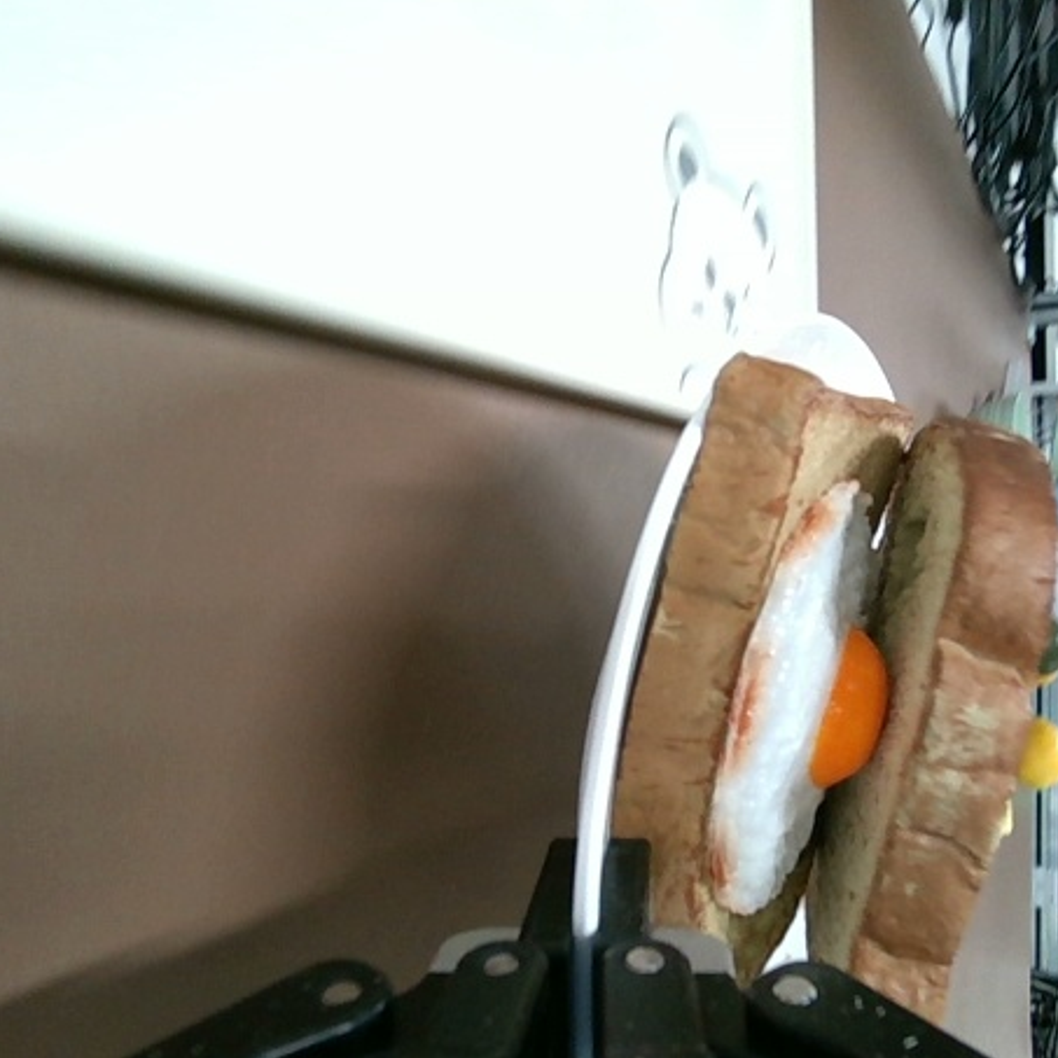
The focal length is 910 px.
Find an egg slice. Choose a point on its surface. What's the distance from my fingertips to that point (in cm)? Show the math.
Where the fingertips would meet: at (595, 891), depth ≈ 16.4 cm
Egg slice: at (767, 795), depth ≈ 16.5 cm
Forward = object depth - fingertip depth = 16.5 - 16.4 = 0.1 cm
Right of the fingertips ≈ 3.1 cm
Down from the fingertips ≈ -1.7 cm
Distance = sqrt(forward^2 + right^2 + down^2) = sqrt(0.1^2 + 3.1^2 + (-1.7)^2) = 3.5 cm
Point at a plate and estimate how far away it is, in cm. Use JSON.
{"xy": [823, 346], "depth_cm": 20.0}
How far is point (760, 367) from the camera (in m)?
0.15
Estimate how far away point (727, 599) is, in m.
0.15
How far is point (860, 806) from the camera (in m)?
0.18
